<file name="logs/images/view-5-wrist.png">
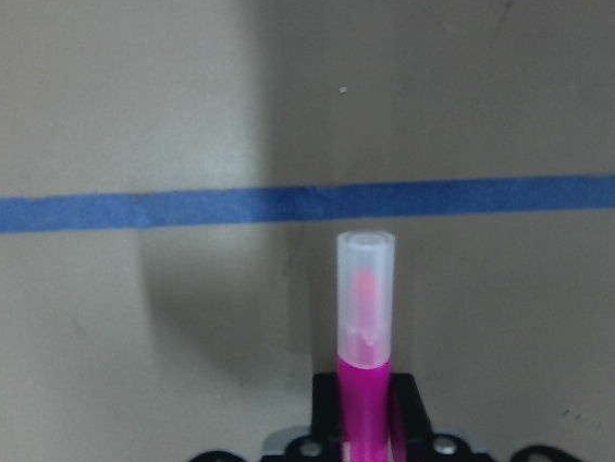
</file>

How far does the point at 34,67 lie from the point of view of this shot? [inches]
5.1 inches.

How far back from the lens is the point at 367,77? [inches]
5.2 inches.

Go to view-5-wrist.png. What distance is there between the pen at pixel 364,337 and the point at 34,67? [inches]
4.4 inches.

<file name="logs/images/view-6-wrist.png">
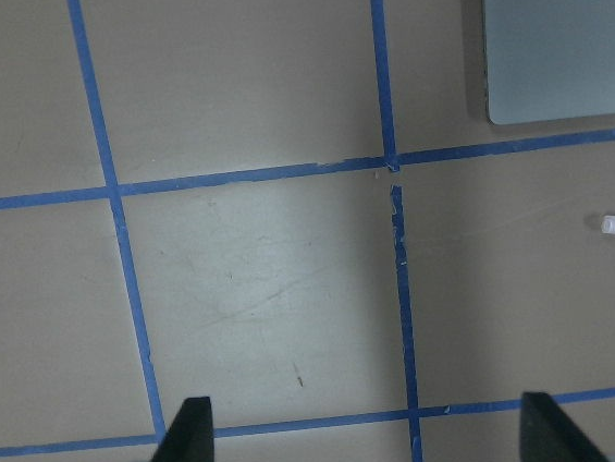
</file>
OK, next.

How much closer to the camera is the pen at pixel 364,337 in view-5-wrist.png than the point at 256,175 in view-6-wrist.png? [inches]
11.5 inches.

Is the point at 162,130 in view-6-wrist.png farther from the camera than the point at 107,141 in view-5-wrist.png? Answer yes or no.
Yes.

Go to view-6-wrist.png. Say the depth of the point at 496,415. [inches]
18.8 inches.

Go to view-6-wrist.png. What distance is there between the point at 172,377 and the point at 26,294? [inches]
5.9 inches.

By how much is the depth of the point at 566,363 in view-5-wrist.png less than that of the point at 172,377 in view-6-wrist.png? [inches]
12.7 inches.

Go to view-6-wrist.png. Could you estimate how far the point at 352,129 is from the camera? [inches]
16.6 inches.

